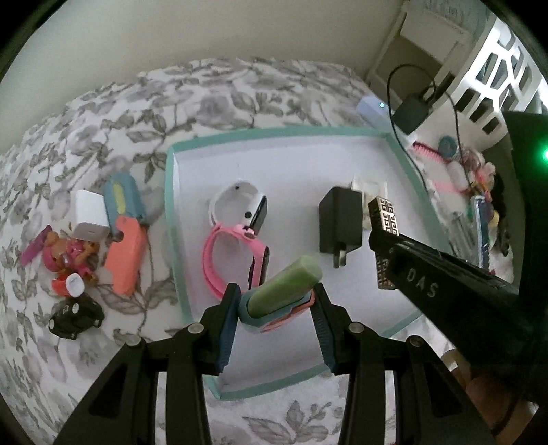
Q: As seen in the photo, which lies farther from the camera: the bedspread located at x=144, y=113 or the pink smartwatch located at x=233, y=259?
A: The bedspread.
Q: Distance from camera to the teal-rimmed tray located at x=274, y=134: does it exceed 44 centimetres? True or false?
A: False.
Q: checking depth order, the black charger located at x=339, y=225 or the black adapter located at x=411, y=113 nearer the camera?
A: The black charger.
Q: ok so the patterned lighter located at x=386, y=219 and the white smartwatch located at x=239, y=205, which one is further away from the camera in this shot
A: The white smartwatch.
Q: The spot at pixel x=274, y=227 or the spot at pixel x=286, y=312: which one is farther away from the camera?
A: The spot at pixel x=274, y=227.
